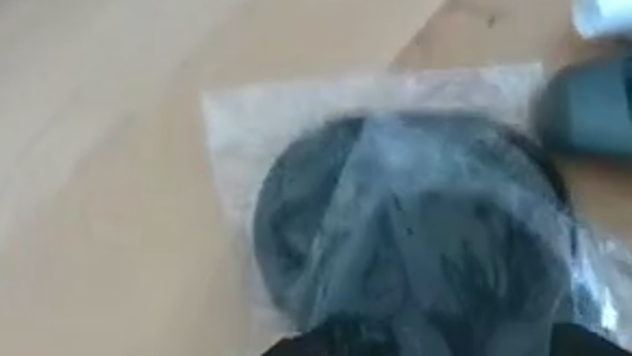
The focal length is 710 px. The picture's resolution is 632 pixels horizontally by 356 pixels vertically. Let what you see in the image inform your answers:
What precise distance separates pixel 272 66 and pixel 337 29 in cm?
2.5

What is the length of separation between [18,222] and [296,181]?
7.9 centimetres

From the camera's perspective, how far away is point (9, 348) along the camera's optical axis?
0.190 meters

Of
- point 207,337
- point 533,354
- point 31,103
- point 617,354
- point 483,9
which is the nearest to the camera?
point 617,354

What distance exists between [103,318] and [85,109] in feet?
0.205

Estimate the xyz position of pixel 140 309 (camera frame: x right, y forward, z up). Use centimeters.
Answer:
(-4.8, 19.6, -3.6)

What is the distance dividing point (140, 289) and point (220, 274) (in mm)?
22

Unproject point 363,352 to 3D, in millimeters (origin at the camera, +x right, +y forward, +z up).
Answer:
(12, 177, -45)

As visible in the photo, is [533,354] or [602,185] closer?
[533,354]

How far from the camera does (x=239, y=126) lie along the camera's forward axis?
216 millimetres

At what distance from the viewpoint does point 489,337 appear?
0.574 feet

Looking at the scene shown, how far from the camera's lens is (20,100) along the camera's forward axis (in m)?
0.214

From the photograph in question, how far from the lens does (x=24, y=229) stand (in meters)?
0.201

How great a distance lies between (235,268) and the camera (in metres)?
0.201

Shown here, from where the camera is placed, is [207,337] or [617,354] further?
[207,337]

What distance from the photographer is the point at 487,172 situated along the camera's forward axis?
18.9 cm

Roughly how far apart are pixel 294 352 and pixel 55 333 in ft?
0.399

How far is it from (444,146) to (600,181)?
59 millimetres

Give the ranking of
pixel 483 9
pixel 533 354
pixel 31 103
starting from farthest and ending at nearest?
pixel 483 9, pixel 31 103, pixel 533 354

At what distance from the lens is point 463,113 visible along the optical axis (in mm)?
216

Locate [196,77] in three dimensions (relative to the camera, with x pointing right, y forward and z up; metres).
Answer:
(-0.036, 0.220, 0.030)

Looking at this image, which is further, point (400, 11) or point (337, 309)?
point (400, 11)

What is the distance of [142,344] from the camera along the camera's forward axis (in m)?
0.192
